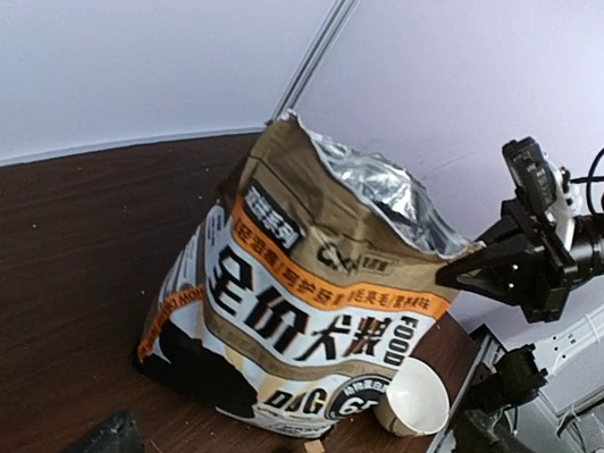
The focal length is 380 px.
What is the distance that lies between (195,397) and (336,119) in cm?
70.9

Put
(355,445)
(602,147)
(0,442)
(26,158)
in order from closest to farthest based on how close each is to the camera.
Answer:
(0,442), (355,445), (26,158), (602,147)

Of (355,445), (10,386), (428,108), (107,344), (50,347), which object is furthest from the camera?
(428,108)

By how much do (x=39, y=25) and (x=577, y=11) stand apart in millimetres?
888

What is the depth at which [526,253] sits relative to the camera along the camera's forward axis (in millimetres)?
253

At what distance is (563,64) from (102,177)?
84.0 cm

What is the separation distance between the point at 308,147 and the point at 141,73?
0.494 m

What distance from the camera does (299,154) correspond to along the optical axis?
23.0 cm

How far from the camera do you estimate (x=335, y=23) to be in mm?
803

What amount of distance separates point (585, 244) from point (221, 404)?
13.76 inches

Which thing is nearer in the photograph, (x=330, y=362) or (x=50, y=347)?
(x=330, y=362)

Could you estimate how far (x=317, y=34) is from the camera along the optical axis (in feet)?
2.708

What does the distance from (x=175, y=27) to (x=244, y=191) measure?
0.471m

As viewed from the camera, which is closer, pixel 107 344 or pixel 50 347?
pixel 50 347

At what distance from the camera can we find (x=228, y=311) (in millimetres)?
272

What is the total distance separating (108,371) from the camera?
0.355m

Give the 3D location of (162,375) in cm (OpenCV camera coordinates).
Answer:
(-14.0, 14.9, 34.8)

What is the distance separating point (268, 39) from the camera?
2.409 ft

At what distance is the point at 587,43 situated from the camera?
1.713ft

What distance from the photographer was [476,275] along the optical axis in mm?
290

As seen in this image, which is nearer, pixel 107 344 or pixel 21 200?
pixel 107 344

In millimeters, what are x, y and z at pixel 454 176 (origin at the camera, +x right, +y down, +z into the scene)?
(318, -105, 750)

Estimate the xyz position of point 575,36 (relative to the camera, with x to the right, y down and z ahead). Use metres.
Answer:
(0.512, -0.359, 0.533)
